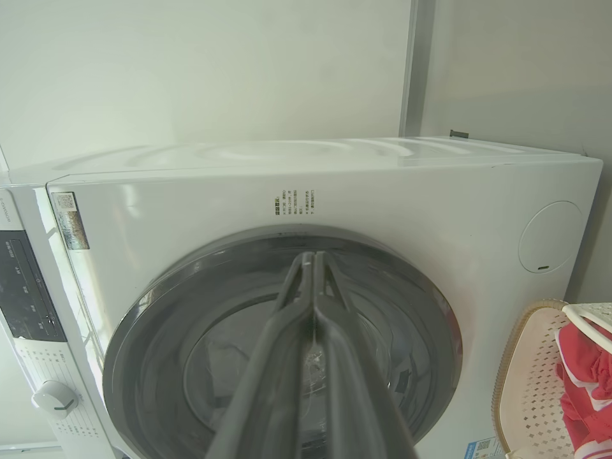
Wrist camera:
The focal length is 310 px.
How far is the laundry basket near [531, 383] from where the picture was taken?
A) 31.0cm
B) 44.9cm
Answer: B) 44.9cm
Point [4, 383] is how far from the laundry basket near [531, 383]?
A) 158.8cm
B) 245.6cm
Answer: A) 158.8cm
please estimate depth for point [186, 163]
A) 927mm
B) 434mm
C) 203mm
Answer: B) 434mm
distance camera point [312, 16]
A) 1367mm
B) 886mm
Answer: B) 886mm
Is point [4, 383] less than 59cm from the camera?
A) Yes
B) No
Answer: B) No
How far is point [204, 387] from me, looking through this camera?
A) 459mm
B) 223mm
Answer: A) 459mm
